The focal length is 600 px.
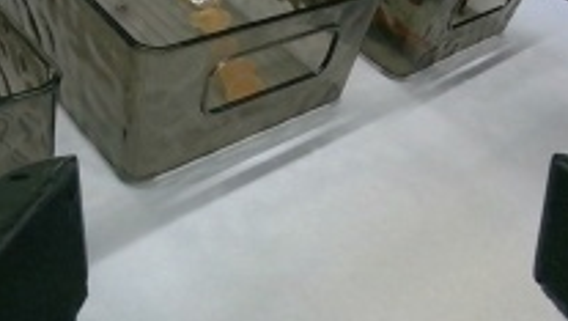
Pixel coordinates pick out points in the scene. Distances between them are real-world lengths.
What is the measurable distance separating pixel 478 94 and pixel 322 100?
12.3 cm

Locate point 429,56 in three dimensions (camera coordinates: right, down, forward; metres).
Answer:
(0.096, -0.069, 0.394)

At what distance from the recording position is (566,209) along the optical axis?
0.309ft

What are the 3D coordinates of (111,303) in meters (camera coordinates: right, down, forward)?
(-0.066, 0.054, 0.227)

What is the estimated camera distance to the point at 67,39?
26.1cm

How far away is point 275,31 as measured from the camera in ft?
0.857

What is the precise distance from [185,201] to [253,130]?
0.059 meters

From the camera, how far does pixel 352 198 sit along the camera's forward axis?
0.983 ft

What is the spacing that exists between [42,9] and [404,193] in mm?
199

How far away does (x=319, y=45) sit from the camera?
12.52 inches

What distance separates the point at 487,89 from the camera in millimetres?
408

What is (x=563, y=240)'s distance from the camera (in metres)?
0.095

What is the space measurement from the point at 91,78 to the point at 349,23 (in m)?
0.130

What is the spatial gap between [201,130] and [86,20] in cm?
7.1

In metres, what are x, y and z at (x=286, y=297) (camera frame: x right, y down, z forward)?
(0.001, 0.057, 0.248)

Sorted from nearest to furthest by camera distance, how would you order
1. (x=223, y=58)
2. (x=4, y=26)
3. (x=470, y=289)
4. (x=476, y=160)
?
(x=4, y=26)
(x=223, y=58)
(x=470, y=289)
(x=476, y=160)

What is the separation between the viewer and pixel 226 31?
24.0 centimetres

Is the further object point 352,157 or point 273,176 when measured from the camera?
point 352,157

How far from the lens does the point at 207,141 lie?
28.5 centimetres

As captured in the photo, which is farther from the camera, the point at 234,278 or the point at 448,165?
the point at 448,165

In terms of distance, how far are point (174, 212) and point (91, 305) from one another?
57mm

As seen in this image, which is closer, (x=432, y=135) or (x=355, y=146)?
(x=355, y=146)

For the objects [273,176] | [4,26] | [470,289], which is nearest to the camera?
[4,26]
